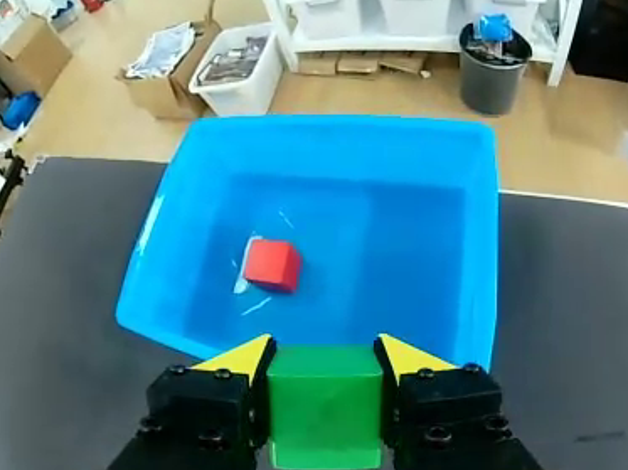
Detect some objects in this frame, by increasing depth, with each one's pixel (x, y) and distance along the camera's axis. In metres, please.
- red cube: [271, 265], 0.232 m
- blue plastic bin: [393, 223], 0.262 m
- gray trash can: [489, 86], 1.050 m
- white plastic storage box: [253, 96], 1.292 m

